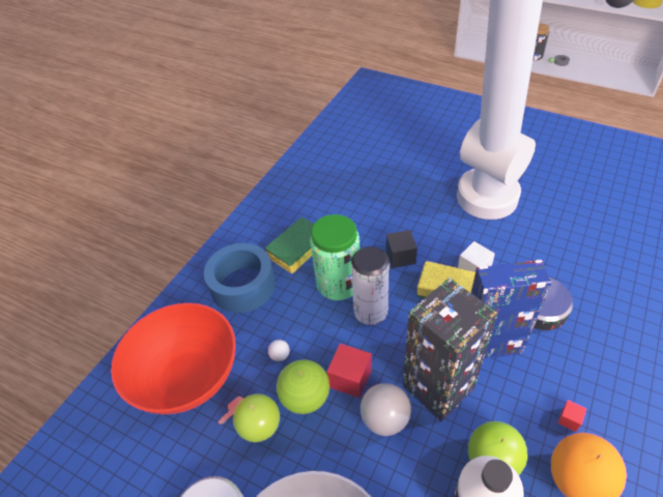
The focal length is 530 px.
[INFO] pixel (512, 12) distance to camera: 66.3 cm
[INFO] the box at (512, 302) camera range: 66.9 cm
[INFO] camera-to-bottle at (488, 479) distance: 52.8 cm
